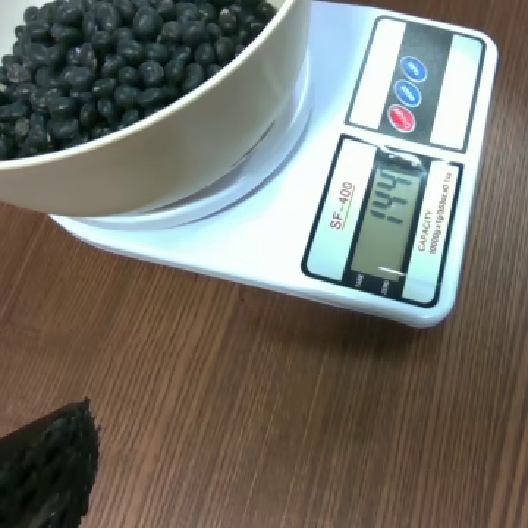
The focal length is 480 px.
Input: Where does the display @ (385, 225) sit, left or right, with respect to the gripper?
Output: The display @ (385, 225) lies to the gripper's right.
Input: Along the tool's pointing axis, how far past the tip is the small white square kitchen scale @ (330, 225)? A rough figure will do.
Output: Looking down the gripper's axis, the fingertips are behind the small white square kitchen scale @ (330, 225) by 114 mm.
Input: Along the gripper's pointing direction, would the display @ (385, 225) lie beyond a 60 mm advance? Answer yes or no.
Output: yes
